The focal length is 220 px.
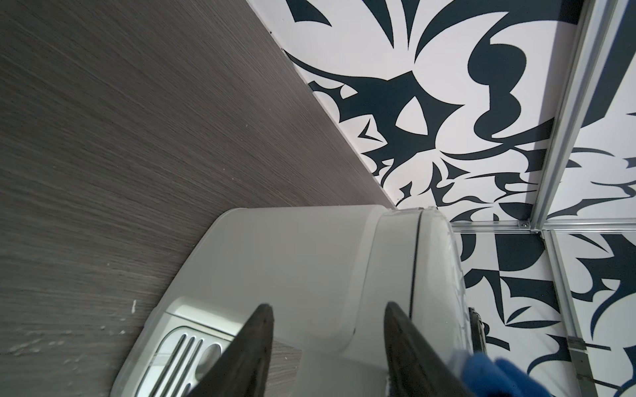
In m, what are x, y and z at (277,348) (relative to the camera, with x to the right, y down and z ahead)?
(-0.064, 0.205, 0.308)

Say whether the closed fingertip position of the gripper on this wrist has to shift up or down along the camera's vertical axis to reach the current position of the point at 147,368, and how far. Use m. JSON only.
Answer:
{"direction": "down", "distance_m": 0.081}

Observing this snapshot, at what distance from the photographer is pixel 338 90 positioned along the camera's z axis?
0.47 m

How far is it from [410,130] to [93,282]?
56.3 cm

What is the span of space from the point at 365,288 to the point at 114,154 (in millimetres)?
223

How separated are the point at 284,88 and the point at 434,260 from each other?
0.34m

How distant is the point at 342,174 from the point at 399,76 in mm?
213

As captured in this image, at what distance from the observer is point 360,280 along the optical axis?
0.13 meters

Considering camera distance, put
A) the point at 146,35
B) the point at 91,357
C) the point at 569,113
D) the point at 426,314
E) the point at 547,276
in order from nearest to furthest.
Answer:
the point at 426,314 → the point at 91,357 → the point at 146,35 → the point at 569,113 → the point at 547,276

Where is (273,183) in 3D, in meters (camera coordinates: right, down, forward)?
(-0.076, -0.011, 0.332)

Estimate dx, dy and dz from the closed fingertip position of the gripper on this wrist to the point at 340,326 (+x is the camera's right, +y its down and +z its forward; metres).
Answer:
(0.009, 0.017, 0.024)

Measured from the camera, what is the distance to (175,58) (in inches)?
9.14

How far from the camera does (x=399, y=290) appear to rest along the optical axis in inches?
4.77

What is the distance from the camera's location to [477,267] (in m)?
0.83

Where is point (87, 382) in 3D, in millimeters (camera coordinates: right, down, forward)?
(-174, 132, 163)

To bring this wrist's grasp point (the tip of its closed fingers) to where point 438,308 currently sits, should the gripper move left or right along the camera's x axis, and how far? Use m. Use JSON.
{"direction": "right", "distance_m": 0.057}

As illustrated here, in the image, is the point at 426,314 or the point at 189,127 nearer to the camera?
the point at 426,314

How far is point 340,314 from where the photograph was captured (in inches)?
4.83

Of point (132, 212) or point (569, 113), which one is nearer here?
point (132, 212)

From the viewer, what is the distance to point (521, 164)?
1.836 feet

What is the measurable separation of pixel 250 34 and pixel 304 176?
214 millimetres

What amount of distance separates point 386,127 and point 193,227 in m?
0.45

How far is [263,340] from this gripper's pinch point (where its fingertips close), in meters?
0.03

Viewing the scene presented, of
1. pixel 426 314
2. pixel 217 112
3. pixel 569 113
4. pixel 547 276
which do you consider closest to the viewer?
pixel 426 314

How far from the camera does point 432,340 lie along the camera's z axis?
10.4 cm

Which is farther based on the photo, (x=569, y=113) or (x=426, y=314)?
(x=569, y=113)

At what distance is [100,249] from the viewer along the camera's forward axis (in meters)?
0.17
